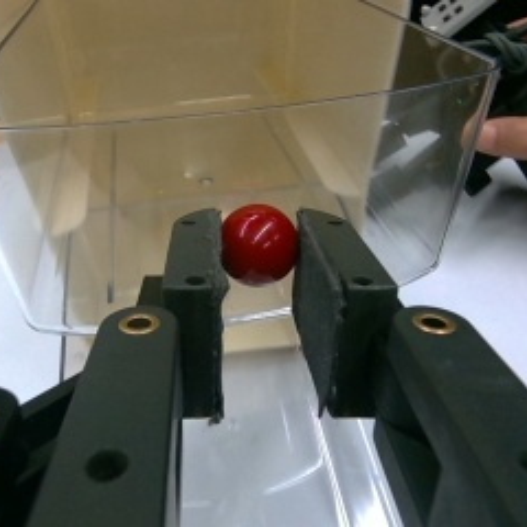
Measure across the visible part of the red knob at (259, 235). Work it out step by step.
Real size ≈ 1.9 cm
Opposite edges: (259, 205), (259, 284)
Size in the image = 284 - 205 = 79 px
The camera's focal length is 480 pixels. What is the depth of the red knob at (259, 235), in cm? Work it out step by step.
Depth = focal length · real size / size in the image = 480 · 1.9 / 79 = 11.5 cm
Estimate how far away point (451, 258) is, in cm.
31.1
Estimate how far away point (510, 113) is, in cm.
28.1
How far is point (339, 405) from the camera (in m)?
0.090
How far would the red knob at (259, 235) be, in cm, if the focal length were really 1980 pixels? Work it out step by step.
Depth = focal length · real size / size in the image = 1980 · 1.9 / 79 = 47.6 cm
